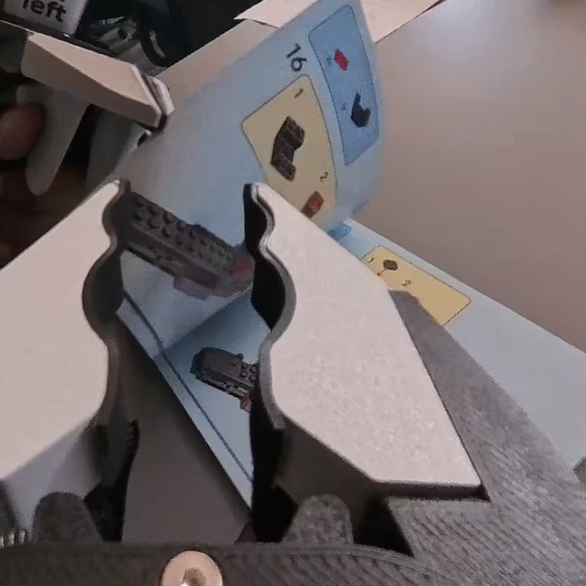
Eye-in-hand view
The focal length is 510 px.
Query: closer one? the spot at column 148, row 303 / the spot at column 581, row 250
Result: In the depth comparison of the spot at column 148, row 303 and the spot at column 581, row 250, the closer one is the spot at column 148, row 303.
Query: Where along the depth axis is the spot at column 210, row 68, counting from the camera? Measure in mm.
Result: The z-distance from the camera to the spot at column 210, row 68 is 452 millimeters.
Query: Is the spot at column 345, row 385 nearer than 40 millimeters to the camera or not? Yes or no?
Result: no
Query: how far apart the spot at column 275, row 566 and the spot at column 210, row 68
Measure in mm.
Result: Taking depth into account, the spot at column 275, row 566 and the spot at column 210, row 68 are 469 millimeters apart.
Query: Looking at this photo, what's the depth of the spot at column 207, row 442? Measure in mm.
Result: The camera's distance to the spot at column 207, row 442 comes out to 215 millimeters.
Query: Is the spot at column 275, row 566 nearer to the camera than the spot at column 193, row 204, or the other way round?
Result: Measured from the camera, the closer of the spot at column 193, row 204 and the spot at column 275, row 566 is the spot at column 275, row 566.
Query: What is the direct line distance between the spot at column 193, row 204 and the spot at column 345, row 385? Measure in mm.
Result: The spot at column 193, row 204 and the spot at column 345, row 385 sit about 102 millimeters from each other.
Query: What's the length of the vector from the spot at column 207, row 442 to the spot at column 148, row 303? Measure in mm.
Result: The estimated distance from the spot at column 148, row 303 to the spot at column 207, row 442 is 63 millimeters.
